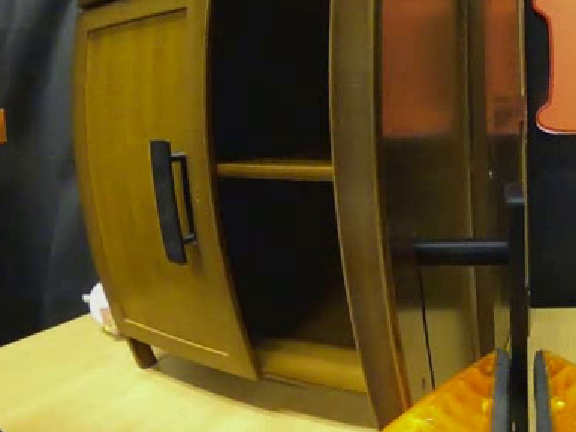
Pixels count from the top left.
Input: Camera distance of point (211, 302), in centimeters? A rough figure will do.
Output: 44 centimeters
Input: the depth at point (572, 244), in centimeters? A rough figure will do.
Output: 67 centimeters
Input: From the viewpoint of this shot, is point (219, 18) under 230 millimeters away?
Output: nope
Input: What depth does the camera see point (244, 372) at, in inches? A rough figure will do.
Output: 18 inches
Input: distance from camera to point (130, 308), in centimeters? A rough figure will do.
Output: 53 centimeters
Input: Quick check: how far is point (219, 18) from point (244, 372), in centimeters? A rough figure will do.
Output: 35 centimeters
